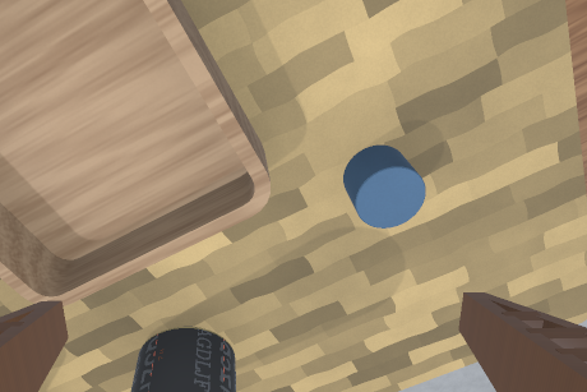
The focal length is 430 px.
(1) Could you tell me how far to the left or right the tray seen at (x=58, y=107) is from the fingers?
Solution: 8 cm to the left
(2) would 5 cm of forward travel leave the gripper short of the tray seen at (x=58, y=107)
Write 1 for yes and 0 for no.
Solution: 1
